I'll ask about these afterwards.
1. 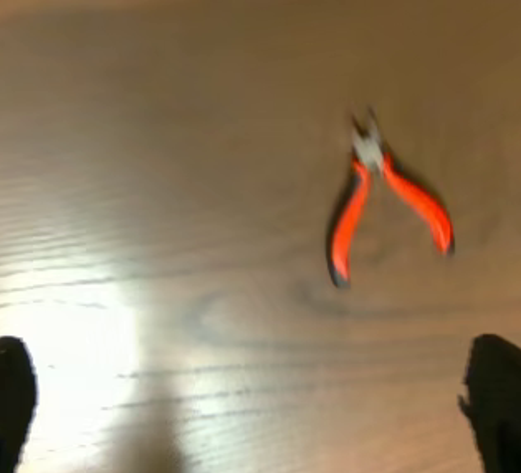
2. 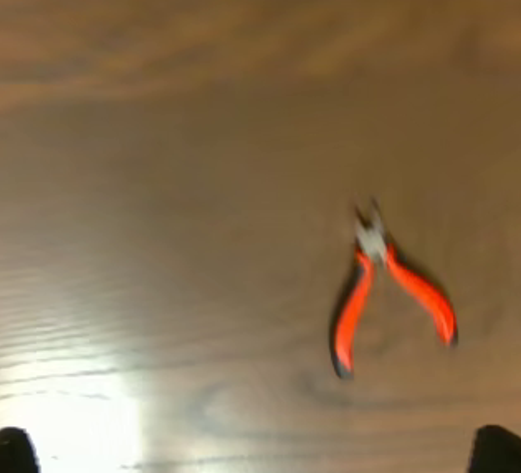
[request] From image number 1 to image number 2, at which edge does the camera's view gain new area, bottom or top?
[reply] top
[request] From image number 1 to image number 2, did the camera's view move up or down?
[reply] up
